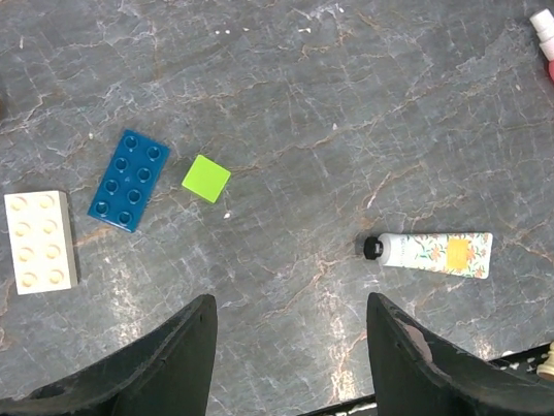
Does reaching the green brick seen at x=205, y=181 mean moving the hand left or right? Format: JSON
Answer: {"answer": "left"}
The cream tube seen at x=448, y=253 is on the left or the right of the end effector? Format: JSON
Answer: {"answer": "right"}
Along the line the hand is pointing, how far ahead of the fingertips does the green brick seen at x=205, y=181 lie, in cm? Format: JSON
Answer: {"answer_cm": 14}
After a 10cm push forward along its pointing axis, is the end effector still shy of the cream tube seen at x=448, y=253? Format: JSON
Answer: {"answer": true}
